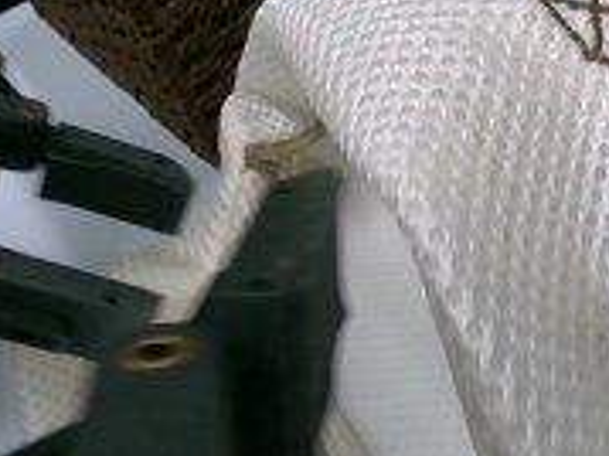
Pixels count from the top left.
Ranking the surface at x=546, y=141 and the surface at x=28, y=226 by distance from the camera, which comes out farther?

surface at x=28, y=226

Find the distance between the surface at x=22, y=406 and the camera. Give it in millimeters. Digits only.

249

Q: distance between the surface at x=22, y=406 and the surface at x=28, y=226? Give it in millimeters. Digits only.

92

How far back from the lens is the surface at x=86, y=338? Give it in millimeters. Digits only.

197

Is the surface at x=124, y=42 nearer than 100 mm to the camera or not?

Nope

i need the depth for the surface at x=576, y=137
Give it in millimeters. Digits only.

124

How much is the distance from the surface at x=15, y=127 to the surface at x=124, y=42? Give it in millimeters. Digits only.

95

